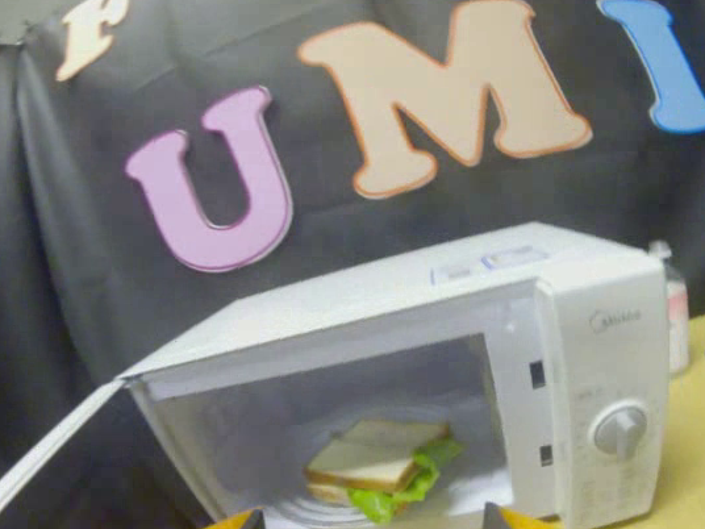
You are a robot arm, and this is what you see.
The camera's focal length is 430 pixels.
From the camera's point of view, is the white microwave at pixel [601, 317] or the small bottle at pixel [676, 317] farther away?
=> The small bottle lies farther out.
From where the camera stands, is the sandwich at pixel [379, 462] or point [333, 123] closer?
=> The sandwich at pixel [379, 462] is closer.
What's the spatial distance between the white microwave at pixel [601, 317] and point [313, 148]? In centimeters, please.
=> I get 49.2 cm.
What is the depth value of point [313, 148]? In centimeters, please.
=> It's roughly 60.0 cm from the lens.
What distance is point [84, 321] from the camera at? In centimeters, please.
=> Maybe 60.8 cm.
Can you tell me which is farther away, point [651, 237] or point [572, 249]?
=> Point [651, 237] is further away.
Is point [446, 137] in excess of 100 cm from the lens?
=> no
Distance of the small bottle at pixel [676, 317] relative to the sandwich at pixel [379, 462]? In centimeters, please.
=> Looks like 40.7 cm.
